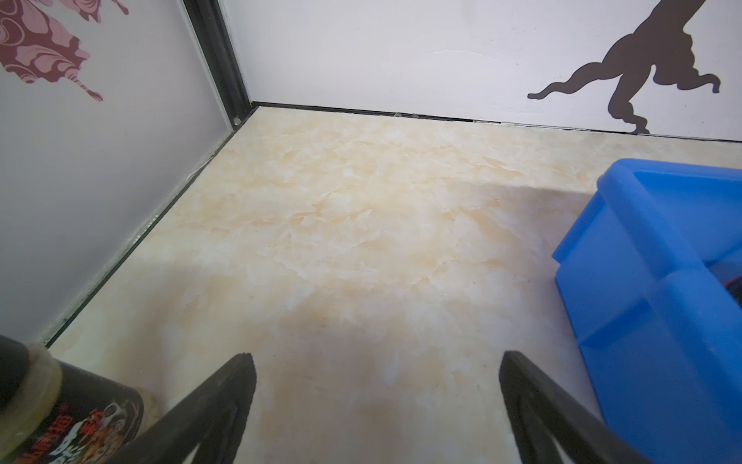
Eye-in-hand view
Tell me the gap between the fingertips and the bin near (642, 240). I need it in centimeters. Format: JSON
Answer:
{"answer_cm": 14.0}
